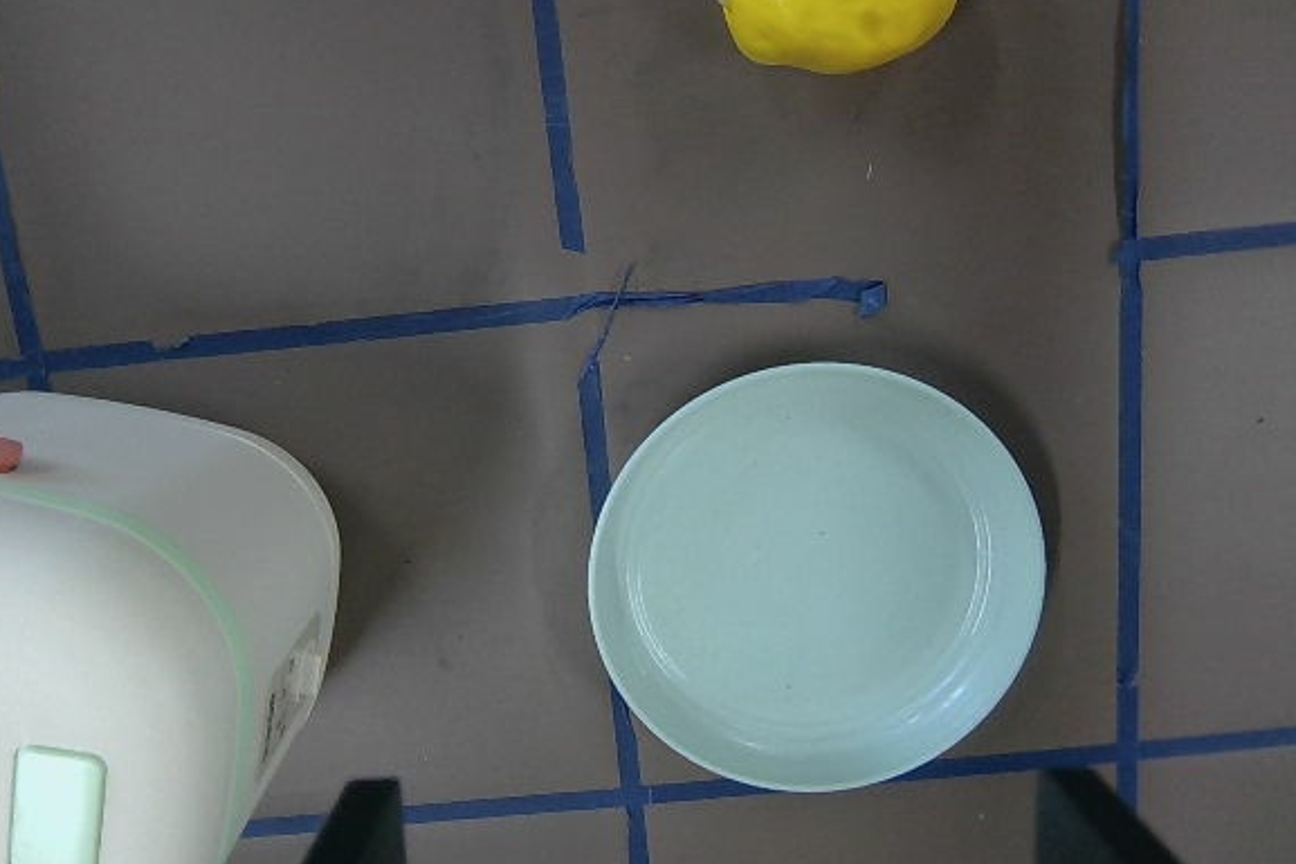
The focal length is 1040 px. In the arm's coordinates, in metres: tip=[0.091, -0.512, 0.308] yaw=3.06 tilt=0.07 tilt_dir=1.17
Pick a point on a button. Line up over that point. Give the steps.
Button: at (59, 784)
Going straight down, the gripper lands at: (679, 448)
Error right in the image ≈ -0.184 m
Error up in the image ≈ -0.065 m
Image right, in the arm's axes = (cos(yaw), sin(yaw)) = (cos(3.06), sin(3.06)) = (-0.997, 0.082)
Image up, in the arm's axes = (-sin(yaw), cos(yaw)) = (-0.082, -0.997)
Move = error right · image right + error up · image up = -0.184 · (-0.997, 0.082) + (-0.065) · (-0.082, -0.997) = (0.189, 0.050) m
Goal = tip + move = (0.091, -0.512) + (0.189, 0.050) = (0.280, -0.462) m
Distance to move = √(0.189² + 0.050²) = 0.196 m
Already lined up (within 0.02 m)? 0.196 ≥ 0.02, so no
